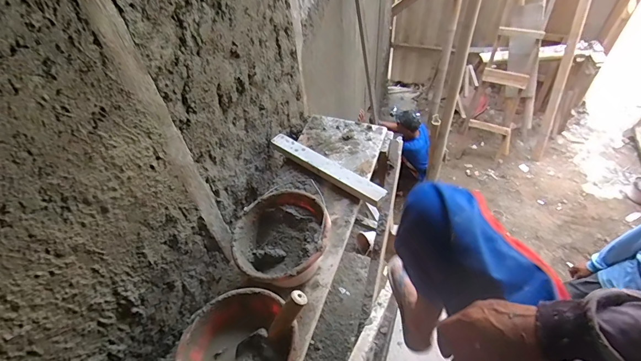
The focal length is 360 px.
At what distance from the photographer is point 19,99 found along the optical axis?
0.514m

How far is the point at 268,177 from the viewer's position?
1563 millimetres

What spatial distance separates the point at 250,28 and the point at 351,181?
57.4 cm

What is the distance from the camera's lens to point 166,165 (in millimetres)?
847

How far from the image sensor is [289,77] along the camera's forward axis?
1.562 m

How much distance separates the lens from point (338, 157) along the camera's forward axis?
4.227 feet

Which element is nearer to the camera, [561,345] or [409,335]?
[561,345]

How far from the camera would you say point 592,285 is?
1955 mm

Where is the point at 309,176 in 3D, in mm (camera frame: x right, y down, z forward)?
(-39, -14, 1240)

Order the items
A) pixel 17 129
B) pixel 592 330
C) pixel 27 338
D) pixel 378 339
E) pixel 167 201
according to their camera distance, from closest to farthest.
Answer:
pixel 592 330 < pixel 17 129 < pixel 27 338 < pixel 167 201 < pixel 378 339

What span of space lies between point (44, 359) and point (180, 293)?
0.447 meters

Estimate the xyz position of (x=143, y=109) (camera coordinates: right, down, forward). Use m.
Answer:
(-0.366, -0.147, 0.744)

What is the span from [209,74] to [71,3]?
0.411 m

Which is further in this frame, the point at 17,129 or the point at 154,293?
the point at 154,293

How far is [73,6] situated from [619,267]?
2.382 meters

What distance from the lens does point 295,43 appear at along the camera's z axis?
1.544m

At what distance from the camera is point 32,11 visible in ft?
1.666

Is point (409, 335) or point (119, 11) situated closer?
point (119, 11)

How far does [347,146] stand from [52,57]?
92.7 cm

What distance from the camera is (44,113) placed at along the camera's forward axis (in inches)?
21.76

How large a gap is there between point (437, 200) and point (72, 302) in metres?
0.689

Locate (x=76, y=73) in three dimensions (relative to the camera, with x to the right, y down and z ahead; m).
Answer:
(-0.400, -0.175, 0.589)

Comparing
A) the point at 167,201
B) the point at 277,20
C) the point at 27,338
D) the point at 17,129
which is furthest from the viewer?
the point at 277,20
